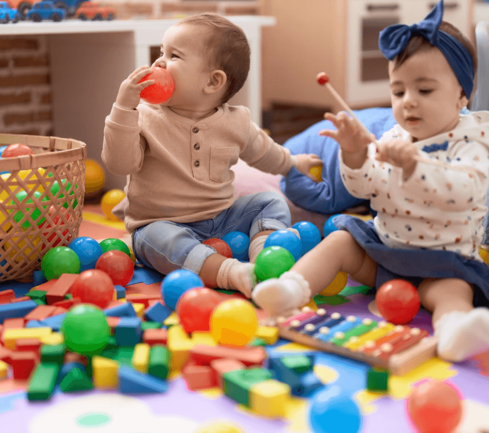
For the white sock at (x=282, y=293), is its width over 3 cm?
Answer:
yes
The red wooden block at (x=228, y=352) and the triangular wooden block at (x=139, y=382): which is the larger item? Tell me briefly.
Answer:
The red wooden block is the bigger object.
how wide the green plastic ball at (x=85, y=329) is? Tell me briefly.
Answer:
Close to 6.1 cm.
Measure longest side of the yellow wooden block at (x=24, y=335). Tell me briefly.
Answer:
Around 5.9 cm long.
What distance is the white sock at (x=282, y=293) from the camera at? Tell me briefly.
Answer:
That's 118.6 cm.
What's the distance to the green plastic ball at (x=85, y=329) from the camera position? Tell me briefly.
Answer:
108.0 cm.
